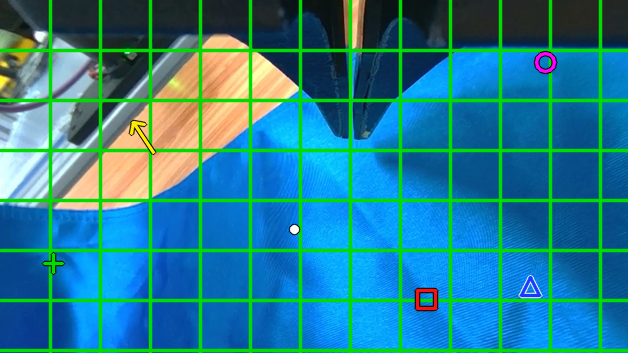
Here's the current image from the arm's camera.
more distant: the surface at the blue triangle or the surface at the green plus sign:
The surface at the green plus sign
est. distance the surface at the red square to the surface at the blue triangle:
28 millimetres
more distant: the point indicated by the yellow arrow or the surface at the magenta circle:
The point indicated by the yellow arrow
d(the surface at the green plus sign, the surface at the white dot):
137 millimetres
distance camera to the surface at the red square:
120 millimetres
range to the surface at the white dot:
167 millimetres
